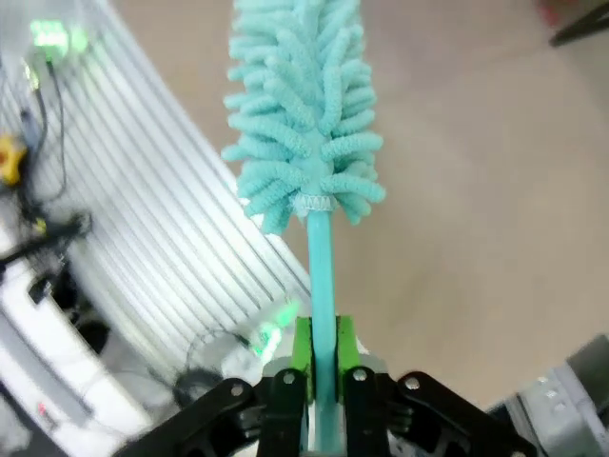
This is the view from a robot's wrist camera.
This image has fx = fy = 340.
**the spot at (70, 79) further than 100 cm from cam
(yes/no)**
No

